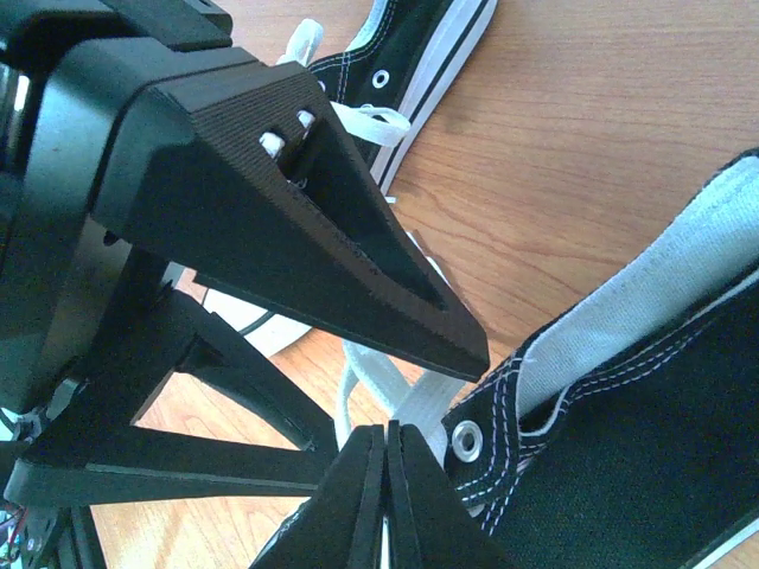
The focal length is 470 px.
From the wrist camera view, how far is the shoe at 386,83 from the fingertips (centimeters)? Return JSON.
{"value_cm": 18.4}
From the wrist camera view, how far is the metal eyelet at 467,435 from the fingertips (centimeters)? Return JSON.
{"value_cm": 3.0}
